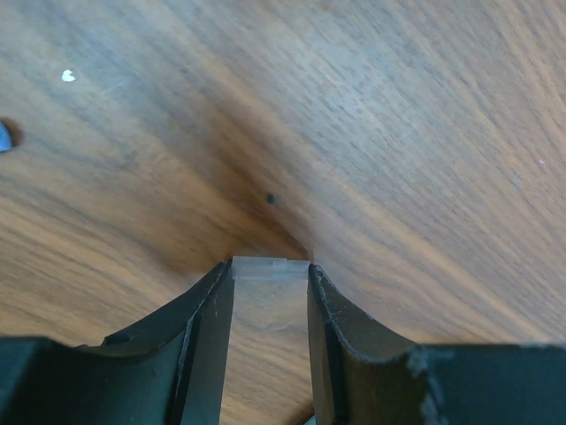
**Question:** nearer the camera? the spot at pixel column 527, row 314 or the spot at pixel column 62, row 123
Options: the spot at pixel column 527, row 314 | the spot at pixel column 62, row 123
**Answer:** the spot at pixel column 62, row 123

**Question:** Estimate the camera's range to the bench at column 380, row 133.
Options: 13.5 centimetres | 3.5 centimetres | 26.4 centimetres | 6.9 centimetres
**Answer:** 13.5 centimetres

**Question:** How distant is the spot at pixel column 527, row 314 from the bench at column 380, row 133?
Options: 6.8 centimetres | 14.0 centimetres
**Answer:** 14.0 centimetres

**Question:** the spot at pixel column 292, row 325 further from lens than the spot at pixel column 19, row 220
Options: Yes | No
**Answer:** Yes

